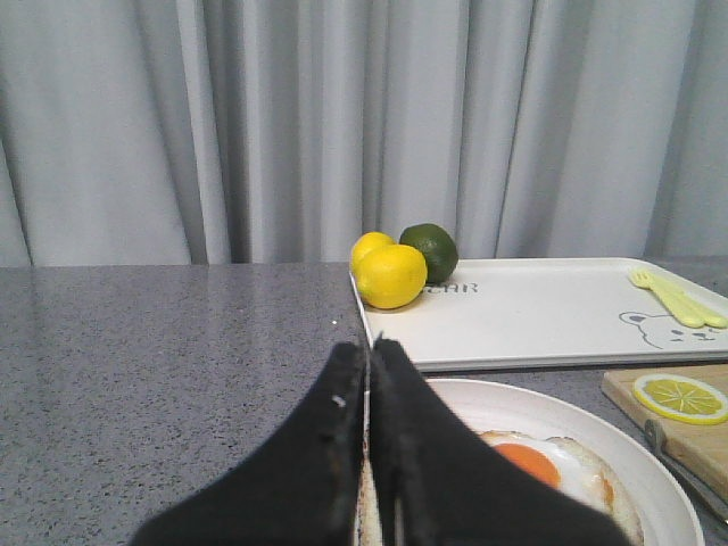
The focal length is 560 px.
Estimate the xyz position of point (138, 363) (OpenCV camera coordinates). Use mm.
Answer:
(-186, 95, 461)

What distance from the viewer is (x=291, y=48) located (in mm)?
708

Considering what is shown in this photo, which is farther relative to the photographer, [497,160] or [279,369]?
[497,160]

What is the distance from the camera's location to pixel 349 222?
740 millimetres

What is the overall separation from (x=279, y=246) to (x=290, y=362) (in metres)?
0.322

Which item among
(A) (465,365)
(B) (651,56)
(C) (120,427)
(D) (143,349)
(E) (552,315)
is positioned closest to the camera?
(C) (120,427)

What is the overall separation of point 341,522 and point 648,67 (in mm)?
812

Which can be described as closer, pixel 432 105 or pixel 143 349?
pixel 143 349

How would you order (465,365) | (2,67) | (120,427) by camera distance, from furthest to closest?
(2,67) > (465,365) > (120,427)

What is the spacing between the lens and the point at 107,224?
0.706 metres

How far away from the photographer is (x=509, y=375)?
0.444 m

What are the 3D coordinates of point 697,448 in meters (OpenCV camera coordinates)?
(0.193, 0.117, 0.326)

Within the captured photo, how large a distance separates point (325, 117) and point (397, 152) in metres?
0.105

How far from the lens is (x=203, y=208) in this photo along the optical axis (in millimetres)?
724

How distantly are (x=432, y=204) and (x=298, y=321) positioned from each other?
0.913 ft

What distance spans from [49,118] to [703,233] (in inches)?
35.13

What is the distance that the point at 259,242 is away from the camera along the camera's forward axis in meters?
0.748

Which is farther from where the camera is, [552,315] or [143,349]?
[552,315]

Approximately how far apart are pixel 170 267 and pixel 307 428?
66.7cm

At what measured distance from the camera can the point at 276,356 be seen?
1.551 ft

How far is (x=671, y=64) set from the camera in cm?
72.4

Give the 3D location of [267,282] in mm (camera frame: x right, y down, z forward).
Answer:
(-114, 41, 652)

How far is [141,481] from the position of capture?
32.2 centimetres
